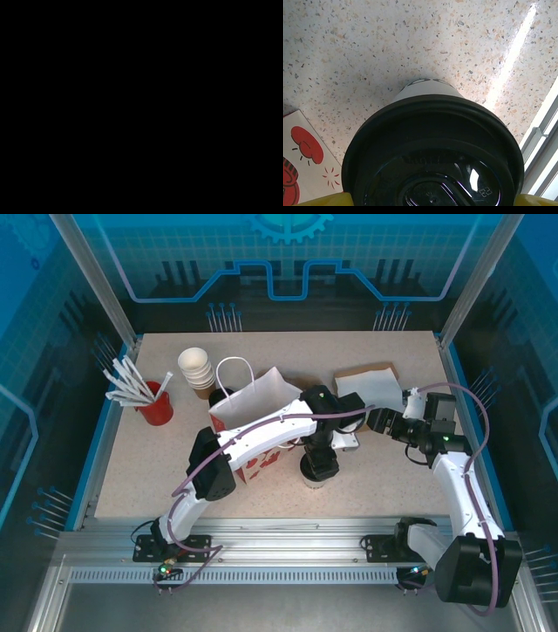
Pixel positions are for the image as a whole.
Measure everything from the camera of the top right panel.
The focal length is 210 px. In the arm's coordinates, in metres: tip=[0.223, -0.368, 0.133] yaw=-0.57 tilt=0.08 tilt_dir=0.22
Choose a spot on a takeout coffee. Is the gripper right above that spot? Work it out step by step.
Takeout coffee: pixel (432, 192)
Spot straight below the gripper: (432, 201)
Error right in the picture ≈ 0.000 m
Error up in the picture ≈ 0.005 m
Picture right, in the arm's axes = (cos(yaw), sin(yaw)) = (cos(-0.57), sin(-0.57)) = (0.842, -0.540)
Picture up, in the arm's axes = (-sin(yaw), cos(yaw)) = (0.540, 0.842)
Move = error right × picture right + error up × picture up = 0.000 × (0.842, -0.540) + 0.005 × (0.540, 0.842) = (0.003, 0.004) m
Target = tip + move = (0.223, -0.368) + (0.003, 0.004) = (0.226, -0.364) m
Distance to move = √(0.003² + 0.004²) = 0.005 m
Lined up (within 0.02 m)? 0.005 < 0.02, so yes
